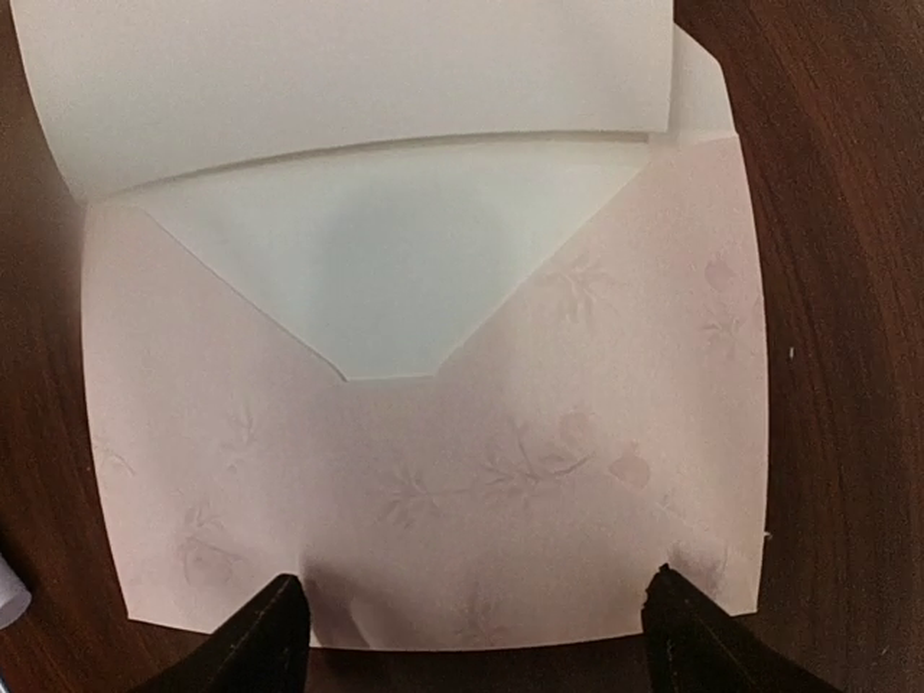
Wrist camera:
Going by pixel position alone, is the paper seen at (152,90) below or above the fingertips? The paper seen at (152,90) appears above the fingertips in the image.
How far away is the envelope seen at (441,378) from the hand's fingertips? My estimate: 4.8 cm.
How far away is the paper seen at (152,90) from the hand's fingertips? My estimate: 13.2 cm.
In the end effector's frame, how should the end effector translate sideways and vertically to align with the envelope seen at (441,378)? It's 0.7 cm left and 4.2 cm up.
